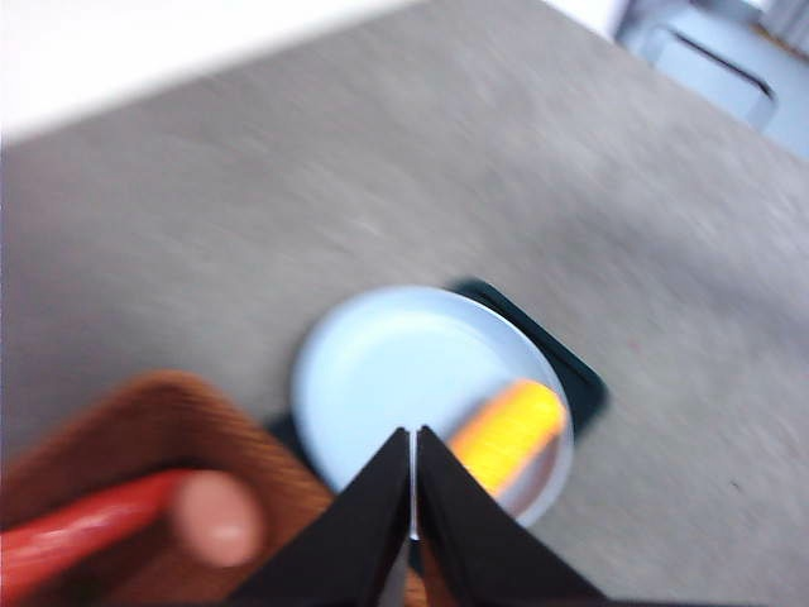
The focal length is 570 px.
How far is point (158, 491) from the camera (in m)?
0.347
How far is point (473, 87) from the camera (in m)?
0.726
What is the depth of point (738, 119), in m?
0.797
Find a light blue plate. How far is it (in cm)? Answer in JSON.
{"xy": [411, 357], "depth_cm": 46.9}
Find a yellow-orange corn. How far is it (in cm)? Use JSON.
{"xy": [523, 417], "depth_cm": 40.7}
